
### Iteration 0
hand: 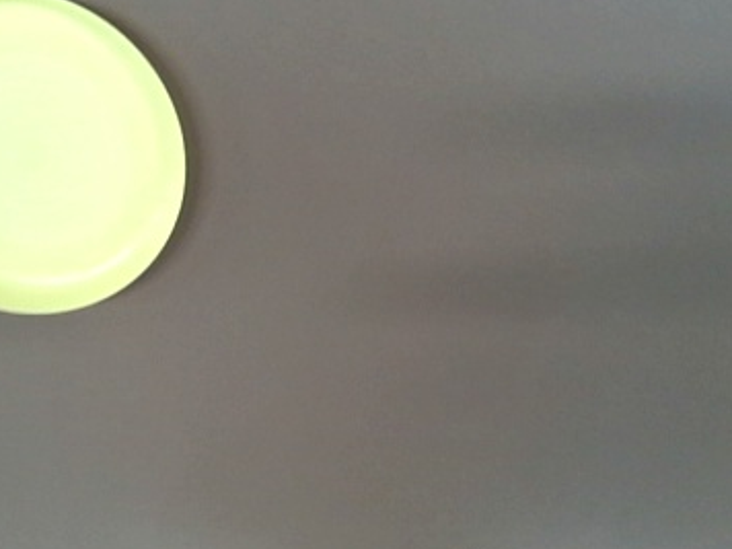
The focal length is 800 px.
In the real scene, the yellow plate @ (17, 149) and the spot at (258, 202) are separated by 14.2 centimeters, point to point.
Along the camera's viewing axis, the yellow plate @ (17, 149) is 43.8 centimeters out.
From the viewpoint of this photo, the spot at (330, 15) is 43.7 centimeters away.

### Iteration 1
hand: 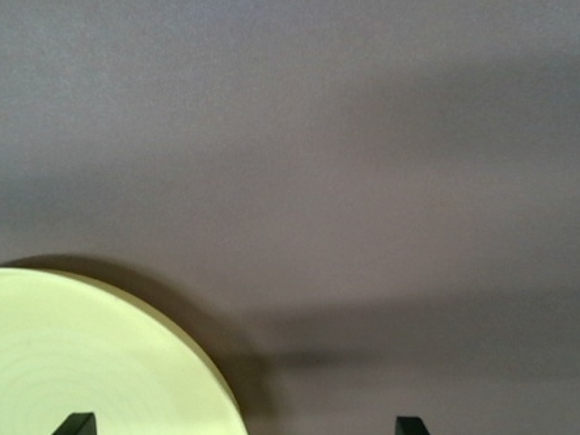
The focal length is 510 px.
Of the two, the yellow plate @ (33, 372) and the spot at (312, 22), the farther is the yellow plate @ (33, 372).
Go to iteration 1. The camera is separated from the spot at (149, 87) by 18.2 centimeters.
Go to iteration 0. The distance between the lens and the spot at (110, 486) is 53.1 centimeters.

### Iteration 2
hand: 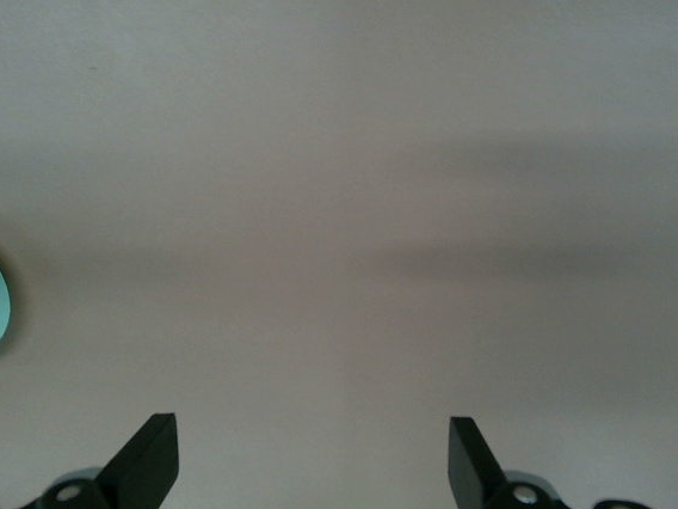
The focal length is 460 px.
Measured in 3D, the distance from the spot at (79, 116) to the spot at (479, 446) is 44.4 centimeters.
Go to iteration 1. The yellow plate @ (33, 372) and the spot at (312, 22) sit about 18.5 centimeters from each other.
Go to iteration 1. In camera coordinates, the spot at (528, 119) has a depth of 17.0 centimeters.
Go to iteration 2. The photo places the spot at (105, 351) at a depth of 51.2 centimeters.
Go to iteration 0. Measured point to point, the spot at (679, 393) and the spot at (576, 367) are 7.6 centimeters apart.
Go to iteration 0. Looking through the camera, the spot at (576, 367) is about 53.5 centimeters away.
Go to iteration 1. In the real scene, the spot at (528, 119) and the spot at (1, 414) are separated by 25.1 centimeters, point to point.
